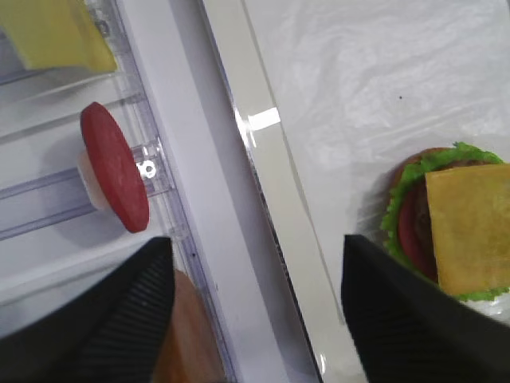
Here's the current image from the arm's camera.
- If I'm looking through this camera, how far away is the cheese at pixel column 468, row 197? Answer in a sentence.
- The camera is 25.9 cm from the cheese at pixel column 468, row 197.
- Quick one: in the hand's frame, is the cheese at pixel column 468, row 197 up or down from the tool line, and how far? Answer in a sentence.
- The up/down move of the end effector in its own frame that lines it up with the cheese at pixel column 468, row 197 is 3.9 cm down.
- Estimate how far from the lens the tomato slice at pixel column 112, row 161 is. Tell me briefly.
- 22.6 cm, roughly.
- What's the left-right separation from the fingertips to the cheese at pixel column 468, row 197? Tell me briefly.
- About 14.0 cm to the right.
